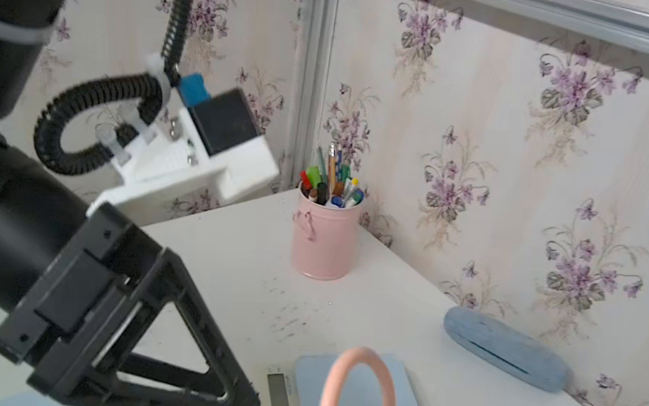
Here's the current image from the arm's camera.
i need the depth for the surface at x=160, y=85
235mm

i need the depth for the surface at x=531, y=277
651mm

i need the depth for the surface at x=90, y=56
666mm

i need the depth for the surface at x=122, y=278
188mm

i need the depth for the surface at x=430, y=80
732mm

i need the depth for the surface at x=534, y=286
650mm

